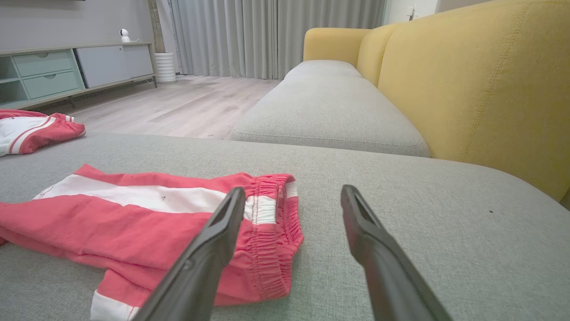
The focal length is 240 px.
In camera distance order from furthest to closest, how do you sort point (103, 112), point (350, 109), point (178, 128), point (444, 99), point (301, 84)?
1. point (103, 112)
2. point (178, 128)
3. point (301, 84)
4. point (350, 109)
5. point (444, 99)

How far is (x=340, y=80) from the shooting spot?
127.1 cm

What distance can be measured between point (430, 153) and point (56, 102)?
9.637ft

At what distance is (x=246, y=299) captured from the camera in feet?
0.521

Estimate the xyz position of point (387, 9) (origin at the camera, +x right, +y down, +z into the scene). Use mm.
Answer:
(1261, -1855, 2953)

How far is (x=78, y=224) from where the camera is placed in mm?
207

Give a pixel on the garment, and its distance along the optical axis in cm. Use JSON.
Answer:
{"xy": [125, 217], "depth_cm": 20.6}

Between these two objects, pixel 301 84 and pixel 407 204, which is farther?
pixel 301 84

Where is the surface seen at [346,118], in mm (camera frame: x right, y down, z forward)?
(176, -119, 681)

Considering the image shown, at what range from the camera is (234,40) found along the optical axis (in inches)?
143.87

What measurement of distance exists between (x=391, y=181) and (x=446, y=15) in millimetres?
736

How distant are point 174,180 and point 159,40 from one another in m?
3.605

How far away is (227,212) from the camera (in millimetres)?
92

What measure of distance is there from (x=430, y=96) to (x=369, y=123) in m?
0.225

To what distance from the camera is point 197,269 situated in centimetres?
6.7

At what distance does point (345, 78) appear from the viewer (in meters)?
1.399

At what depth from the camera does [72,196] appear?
0.232 m

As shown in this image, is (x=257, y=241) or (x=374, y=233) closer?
(x=374, y=233)
